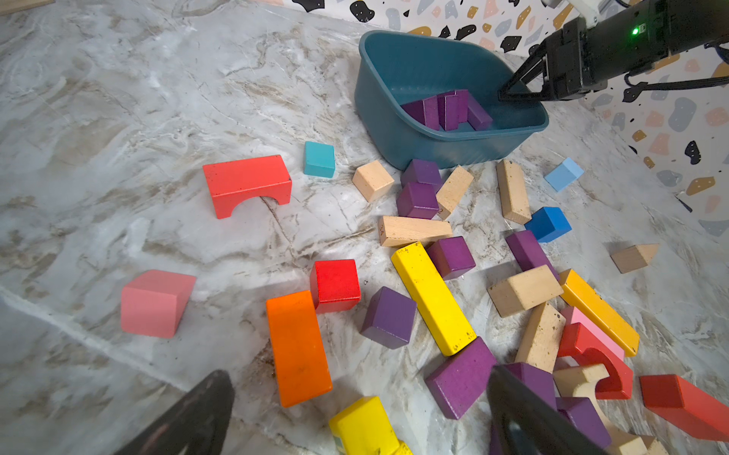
lateral offset of the orange bar at x=300, y=357 from the gripper fingers, in mm? No need to be exact. Digits only. Use signs: + is right. Answer: -36
Give the lateral move that would center the gripper on the teal storage bin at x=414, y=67. In mm, please. No need to be exact. Digits only. Use signs: + is right. Answer: 74
Across and up/down, how far is the teal cube at x=317, y=152 from where the TCP is pointing, in mm? No need to be exact. Digits only. Count right and up as positive. Answer: (-42, 42)
What's the distance from the claw tips to the purple bar at x=527, y=251, in mm? No need to be exact. Digits only. Answer: 252
how far left or right do the fingers have to go to be in line with the yellow bar at x=452, y=330
In mm, please. No need to be exact. Digits only. Use signs: + is right. Answer: 72
How much do I need to move up or down, in my own frame, to center the gripper on the teal storage bin, in mm? No need to be exact. Digits only. Count up as positive. Answer: 120
camera to the teal cube at x=317, y=152 distance pls
In mm, please. No need to be exact. Digits only. Answer: 243
